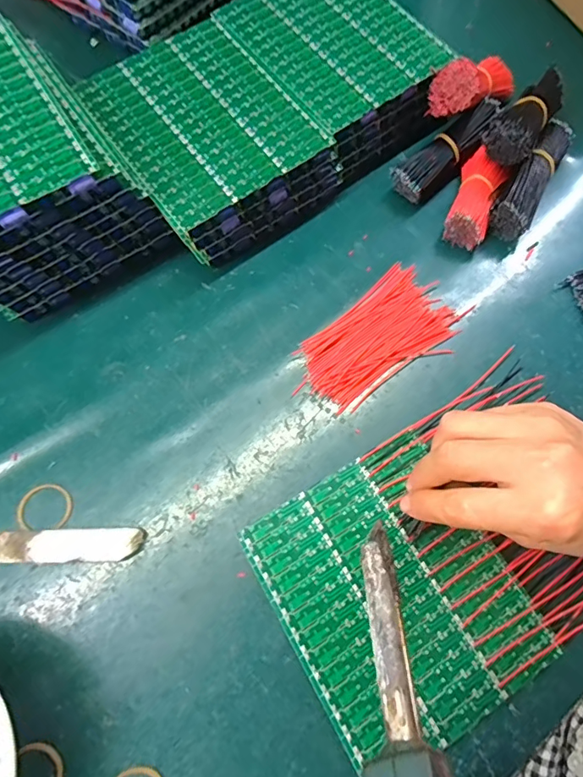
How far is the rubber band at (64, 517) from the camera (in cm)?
28.6
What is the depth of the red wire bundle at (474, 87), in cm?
37.1
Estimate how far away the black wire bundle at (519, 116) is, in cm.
35.5
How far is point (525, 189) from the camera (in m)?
0.356
